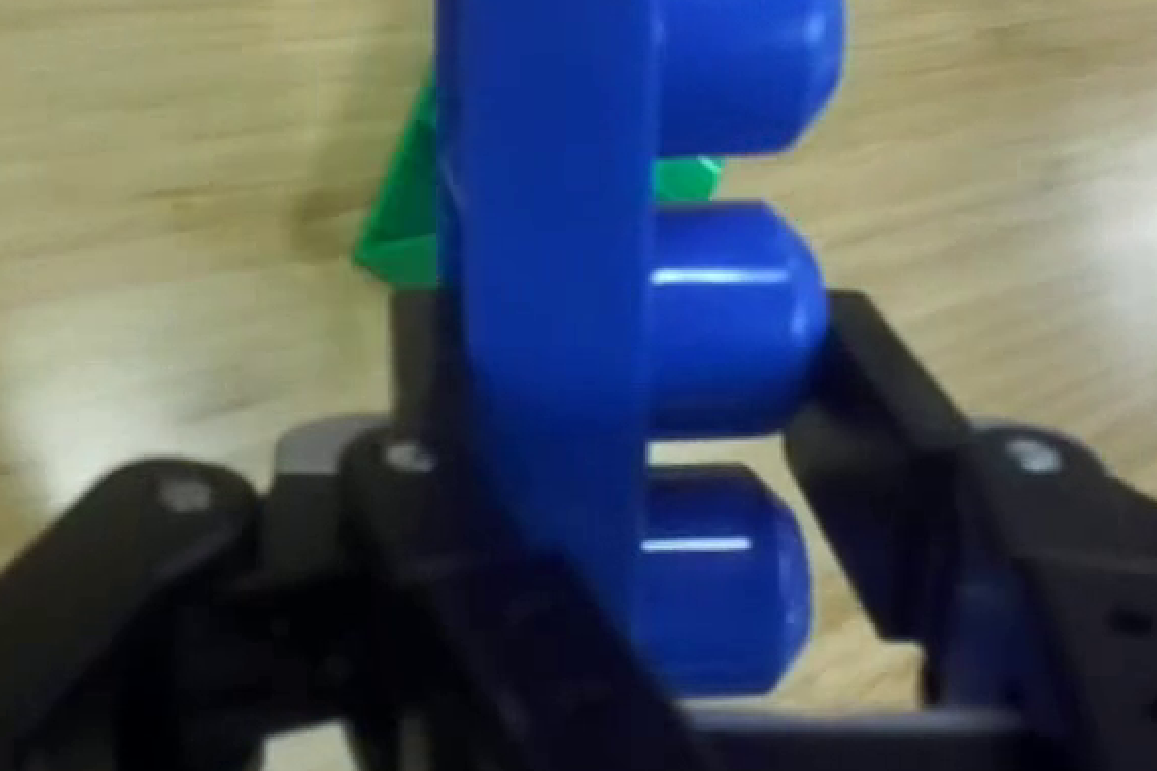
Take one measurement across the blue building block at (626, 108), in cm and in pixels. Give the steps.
Physical size ~ 3.8 cm
Edges: (439, 108), (821, 108)
Size in the image = 821 - 439 = 382 px
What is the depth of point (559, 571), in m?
0.102
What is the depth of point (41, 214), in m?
0.234
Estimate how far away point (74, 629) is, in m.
0.102
